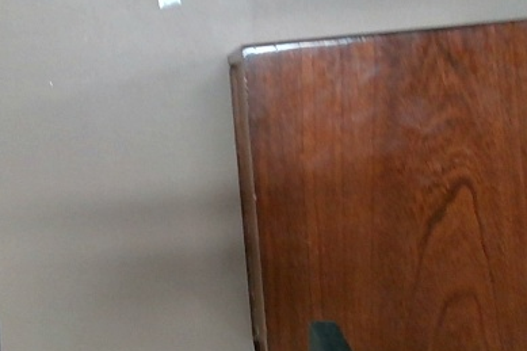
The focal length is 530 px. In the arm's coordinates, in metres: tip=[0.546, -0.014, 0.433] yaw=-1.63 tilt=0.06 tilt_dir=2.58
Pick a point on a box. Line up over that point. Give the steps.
Box: at (422, 239)
Spot straight below the gripper: (190, 136)
Error right in the image ~ 0.178 m
Error up in the image ~ -0.053 m
Image right, in the arm's axes = (cos(yaw), sin(yaw)) = (cos(-1.63), sin(-1.63)) = (-0.059, -0.998)
Image up, in the arm's axes = (-sin(yaw), cos(yaw)) = (0.998, -0.059)
Move = error right * image right + error up * image up = 0.178 * (-0.059, -0.998) + (-0.053) * (0.998, -0.059) = (-0.063, -0.175) m
New position = tip + move = (0.546, -0.014) + (-0.063, -0.175) = (0.483, -0.189) m
Length of the move = sqrt((-0.063)**2 + (-0.175)**2) = 0.186 m
Lined up already (within 0.02 m)? 0.186 >= 0.02, so no
